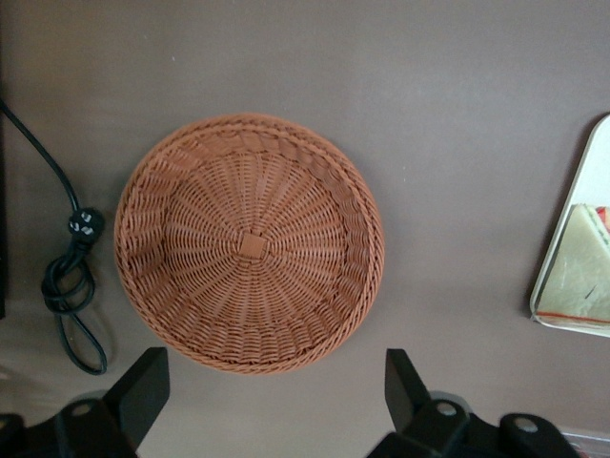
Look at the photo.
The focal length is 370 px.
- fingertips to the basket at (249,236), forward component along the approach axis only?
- Looking down the gripper's axis, the fingertips are behind the basket by 27.4 cm.
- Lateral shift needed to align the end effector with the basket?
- I need to move sideways to line up with the basket, and the move is 5.4 cm left.
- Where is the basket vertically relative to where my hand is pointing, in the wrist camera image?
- The gripper's vertical error to the basket, expressed in its own frame, is 0.5 cm up.
